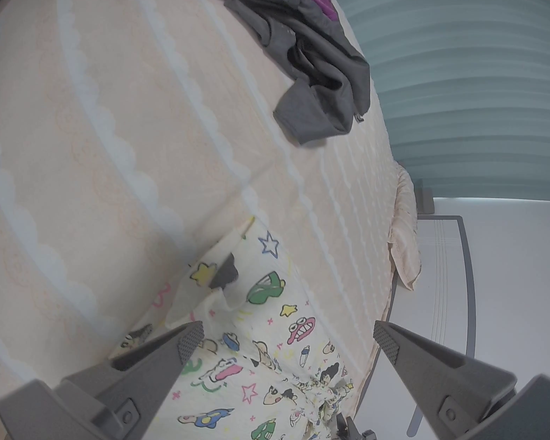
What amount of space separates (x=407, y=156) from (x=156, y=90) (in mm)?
1650

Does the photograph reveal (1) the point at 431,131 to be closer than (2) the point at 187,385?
No

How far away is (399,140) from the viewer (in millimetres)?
1166

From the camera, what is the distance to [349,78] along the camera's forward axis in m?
0.214

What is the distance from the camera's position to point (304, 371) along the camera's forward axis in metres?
0.228

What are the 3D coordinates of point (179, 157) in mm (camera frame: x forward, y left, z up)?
(127, 72, 48)

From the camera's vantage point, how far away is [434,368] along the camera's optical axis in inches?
1.39

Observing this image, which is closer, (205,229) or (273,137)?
(205,229)

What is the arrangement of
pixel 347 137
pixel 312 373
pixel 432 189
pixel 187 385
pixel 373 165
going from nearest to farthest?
pixel 187 385 < pixel 312 373 < pixel 347 137 < pixel 373 165 < pixel 432 189

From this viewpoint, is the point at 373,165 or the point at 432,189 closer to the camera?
the point at 373,165

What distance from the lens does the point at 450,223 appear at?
90.9cm

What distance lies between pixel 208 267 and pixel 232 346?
66 millimetres

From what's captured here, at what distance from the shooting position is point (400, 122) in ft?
3.487

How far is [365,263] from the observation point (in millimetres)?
441

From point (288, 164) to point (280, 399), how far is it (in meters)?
0.300

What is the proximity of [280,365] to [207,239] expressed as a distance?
175 millimetres

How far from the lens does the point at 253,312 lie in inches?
6.72

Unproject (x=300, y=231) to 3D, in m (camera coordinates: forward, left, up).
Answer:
(0.232, -0.033, -0.015)

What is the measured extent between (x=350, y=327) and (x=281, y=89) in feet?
1.630

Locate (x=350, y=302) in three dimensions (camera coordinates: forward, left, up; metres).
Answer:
(0.367, -0.170, -0.185)

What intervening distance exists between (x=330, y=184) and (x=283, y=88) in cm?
16.4

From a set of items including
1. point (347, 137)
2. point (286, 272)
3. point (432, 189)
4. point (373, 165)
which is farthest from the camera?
point (432, 189)

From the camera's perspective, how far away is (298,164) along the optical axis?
0.768 feet
